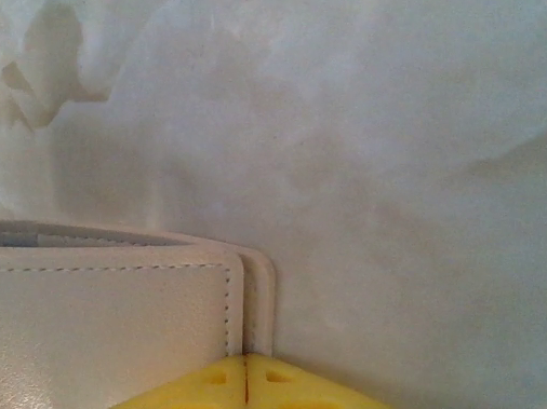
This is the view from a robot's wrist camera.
Is the beige card holder at pixel [54, 323] leftward or rightward of the gripper?

Left.

